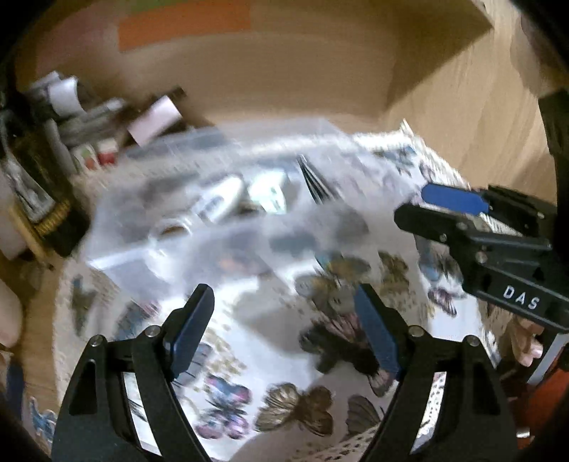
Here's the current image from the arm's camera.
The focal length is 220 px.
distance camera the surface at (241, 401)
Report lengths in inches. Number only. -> 4.4
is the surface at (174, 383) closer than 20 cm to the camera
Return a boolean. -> true
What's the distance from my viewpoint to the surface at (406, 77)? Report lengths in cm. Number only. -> 31.8
